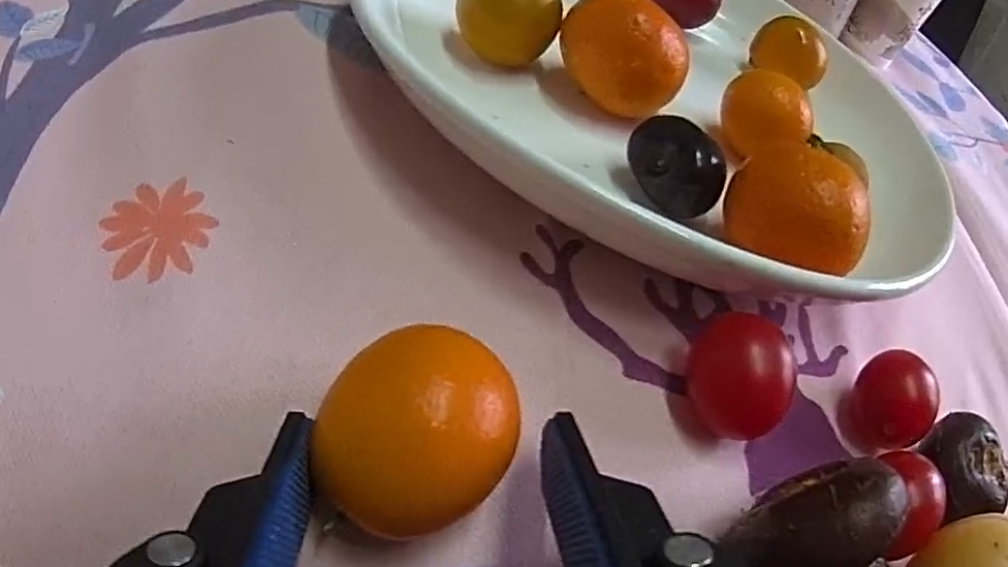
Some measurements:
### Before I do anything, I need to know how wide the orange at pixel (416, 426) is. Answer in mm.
Best guess: 34mm.

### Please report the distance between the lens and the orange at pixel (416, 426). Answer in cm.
About 10.5cm.

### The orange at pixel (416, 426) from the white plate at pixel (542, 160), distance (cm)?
Estimated: 6.8cm.

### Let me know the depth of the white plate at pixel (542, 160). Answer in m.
The white plate at pixel (542, 160) sits about 0.139m away.

